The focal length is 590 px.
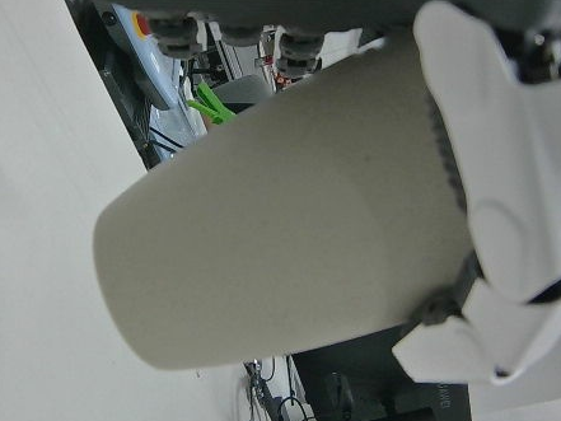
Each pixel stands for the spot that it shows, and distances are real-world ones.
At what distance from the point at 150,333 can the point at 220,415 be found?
0.573 metres

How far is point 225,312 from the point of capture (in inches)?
5.56

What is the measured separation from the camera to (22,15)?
16.60 inches

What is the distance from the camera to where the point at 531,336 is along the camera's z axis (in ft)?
0.337

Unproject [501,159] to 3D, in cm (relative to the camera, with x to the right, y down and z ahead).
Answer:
(3.2, -0.7, 8.6)

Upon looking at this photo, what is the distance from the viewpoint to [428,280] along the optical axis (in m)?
0.128

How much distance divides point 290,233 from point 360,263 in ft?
0.054

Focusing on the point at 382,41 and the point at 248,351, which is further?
the point at 248,351

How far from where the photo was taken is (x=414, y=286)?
0.424ft

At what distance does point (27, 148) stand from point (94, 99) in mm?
149

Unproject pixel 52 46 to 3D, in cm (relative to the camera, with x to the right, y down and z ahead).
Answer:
(-18.6, -13.4, 46.2)

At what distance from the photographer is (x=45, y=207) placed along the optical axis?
39.6 cm

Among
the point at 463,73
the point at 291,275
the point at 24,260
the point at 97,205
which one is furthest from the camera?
the point at 97,205

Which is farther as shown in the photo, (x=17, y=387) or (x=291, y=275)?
(x=17, y=387)

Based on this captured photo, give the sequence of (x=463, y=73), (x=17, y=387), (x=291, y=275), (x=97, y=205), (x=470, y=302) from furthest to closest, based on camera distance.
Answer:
(x=97, y=205) → (x=17, y=387) → (x=291, y=275) → (x=470, y=302) → (x=463, y=73)

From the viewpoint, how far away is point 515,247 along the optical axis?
0.303 ft

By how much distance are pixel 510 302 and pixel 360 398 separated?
118.8 cm

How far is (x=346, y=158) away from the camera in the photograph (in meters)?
0.127

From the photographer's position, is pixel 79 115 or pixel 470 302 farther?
pixel 79 115

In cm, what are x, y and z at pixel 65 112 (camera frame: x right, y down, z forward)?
(-17.3, -7.9, 46.0)

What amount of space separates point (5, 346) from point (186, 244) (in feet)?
0.755

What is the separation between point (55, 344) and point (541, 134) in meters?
0.353

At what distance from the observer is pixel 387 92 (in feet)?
0.413
